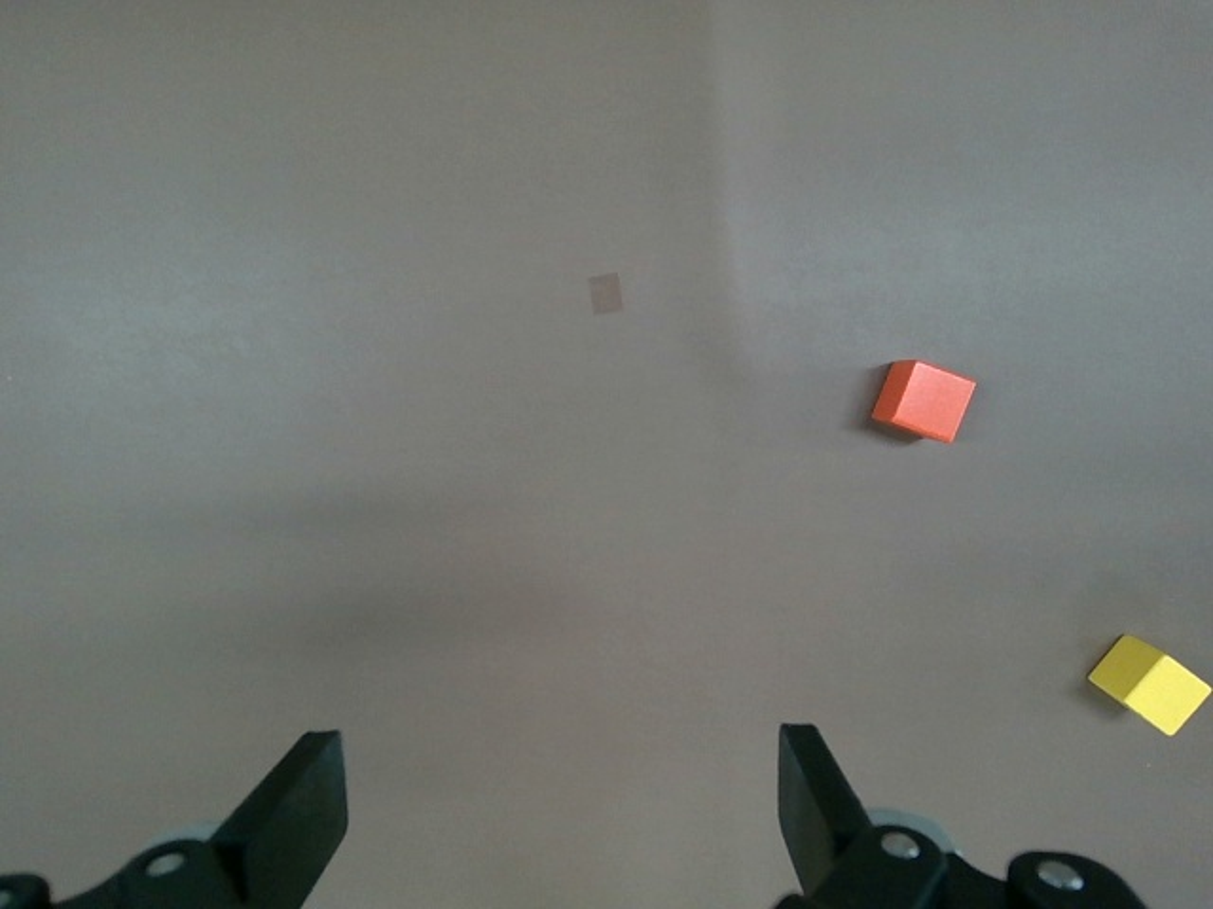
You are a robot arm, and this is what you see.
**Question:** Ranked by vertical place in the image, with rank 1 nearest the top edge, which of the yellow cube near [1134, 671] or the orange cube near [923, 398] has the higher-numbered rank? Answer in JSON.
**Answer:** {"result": "the yellow cube"}

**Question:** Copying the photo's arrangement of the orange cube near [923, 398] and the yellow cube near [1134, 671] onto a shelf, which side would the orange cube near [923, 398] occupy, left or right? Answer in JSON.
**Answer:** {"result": "left"}

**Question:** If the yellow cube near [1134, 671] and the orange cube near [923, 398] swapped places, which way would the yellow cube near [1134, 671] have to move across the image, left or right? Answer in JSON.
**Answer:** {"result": "left"}

